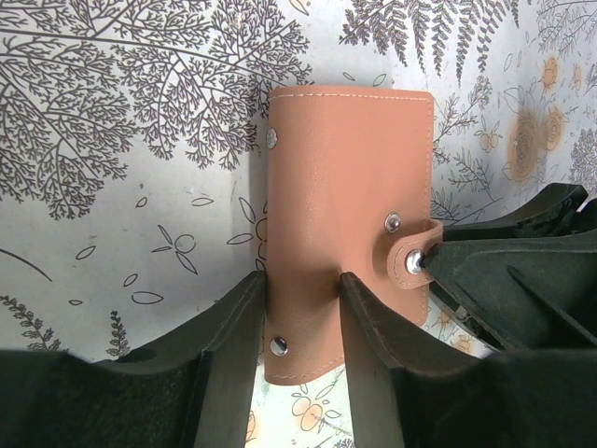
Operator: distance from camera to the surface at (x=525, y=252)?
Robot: Estimated at 16.1 cm.
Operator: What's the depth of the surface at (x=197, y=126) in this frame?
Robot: Maybe 13.0 cm.
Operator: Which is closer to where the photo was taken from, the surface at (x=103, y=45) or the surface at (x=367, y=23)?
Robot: I'd say the surface at (x=103, y=45).
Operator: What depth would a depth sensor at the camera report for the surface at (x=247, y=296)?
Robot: 11.5 cm from the camera.
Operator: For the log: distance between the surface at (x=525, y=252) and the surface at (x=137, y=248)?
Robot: Roughly 14.8 cm in a straight line.
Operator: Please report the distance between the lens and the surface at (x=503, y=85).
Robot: Approximately 23.2 cm.
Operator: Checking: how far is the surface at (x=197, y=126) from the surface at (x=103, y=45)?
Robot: Roughly 3.4 cm in a straight line.
